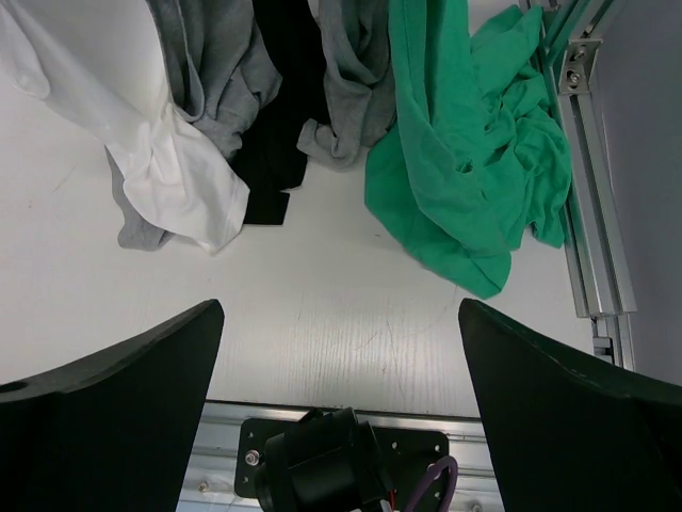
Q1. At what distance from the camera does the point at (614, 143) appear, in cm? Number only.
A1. 45.4

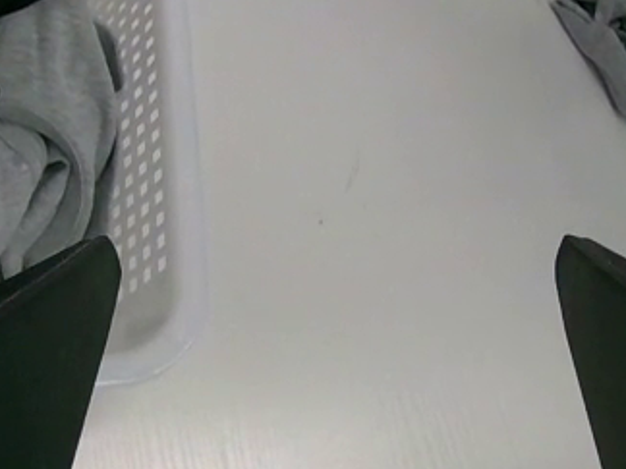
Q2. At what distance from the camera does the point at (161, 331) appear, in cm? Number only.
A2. 30.0

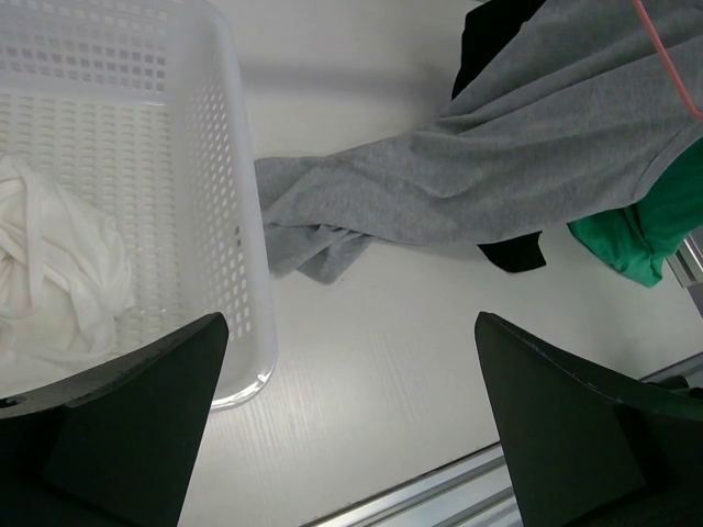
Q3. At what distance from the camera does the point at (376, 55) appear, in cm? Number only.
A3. 60.6

